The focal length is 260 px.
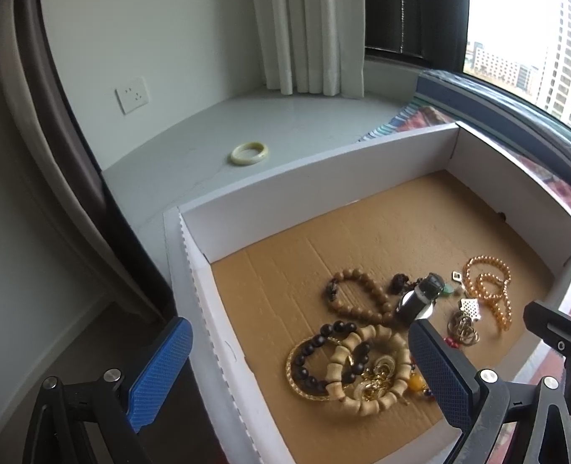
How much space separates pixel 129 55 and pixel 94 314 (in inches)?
44.58

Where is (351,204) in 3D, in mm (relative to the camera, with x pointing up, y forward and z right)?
(41, 368, 96)

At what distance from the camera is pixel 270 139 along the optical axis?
551 millimetres

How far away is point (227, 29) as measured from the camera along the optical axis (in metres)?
0.64

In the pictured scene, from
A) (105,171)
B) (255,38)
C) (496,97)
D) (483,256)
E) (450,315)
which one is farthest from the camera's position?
(255,38)

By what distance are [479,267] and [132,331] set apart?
1.22 meters

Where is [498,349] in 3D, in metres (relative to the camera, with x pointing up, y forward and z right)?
(-0.131, 0.197, 0.242)

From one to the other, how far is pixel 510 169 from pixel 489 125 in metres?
0.34

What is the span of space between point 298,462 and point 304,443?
21 mm

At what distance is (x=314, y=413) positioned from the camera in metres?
0.19

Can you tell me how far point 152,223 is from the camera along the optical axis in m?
0.41

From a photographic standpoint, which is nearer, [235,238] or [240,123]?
[235,238]

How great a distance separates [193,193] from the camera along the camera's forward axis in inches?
17.70

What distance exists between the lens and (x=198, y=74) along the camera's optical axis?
0.68 meters

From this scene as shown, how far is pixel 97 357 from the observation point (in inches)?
33.99

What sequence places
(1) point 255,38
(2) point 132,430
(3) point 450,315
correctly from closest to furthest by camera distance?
(2) point 132,430, (3) point 450,315, (1) point 255,38

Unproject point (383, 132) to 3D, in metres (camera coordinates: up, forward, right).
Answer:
(0.229, 0.531, 0.220)

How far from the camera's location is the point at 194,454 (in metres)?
0.63

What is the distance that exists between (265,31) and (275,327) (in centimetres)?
83.1

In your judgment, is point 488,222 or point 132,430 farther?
point 488,222

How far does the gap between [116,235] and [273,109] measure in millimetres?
539

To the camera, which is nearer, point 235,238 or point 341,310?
point 341,310

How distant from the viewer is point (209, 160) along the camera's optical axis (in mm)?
523
